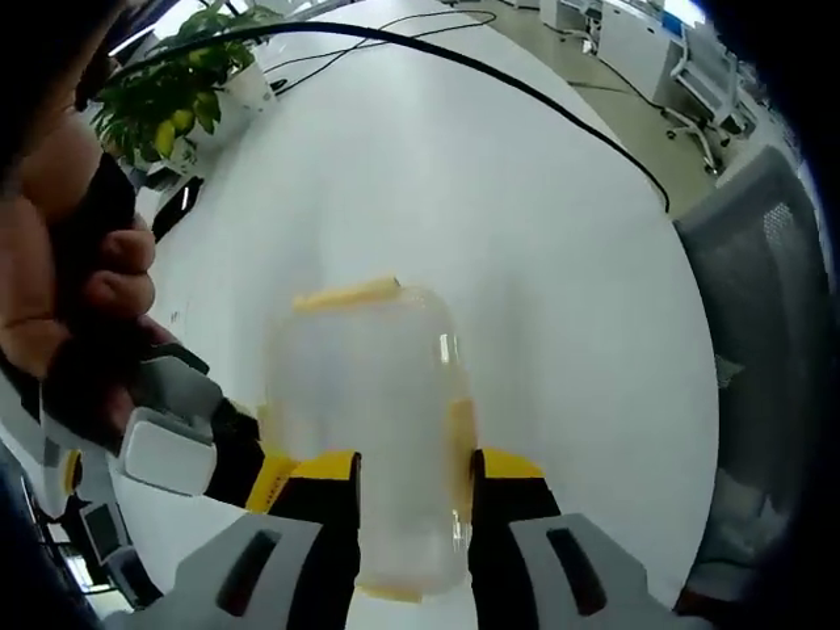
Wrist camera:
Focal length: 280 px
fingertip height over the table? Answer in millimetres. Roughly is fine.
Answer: 68 mm
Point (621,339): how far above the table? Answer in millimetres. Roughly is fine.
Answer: 0 mm
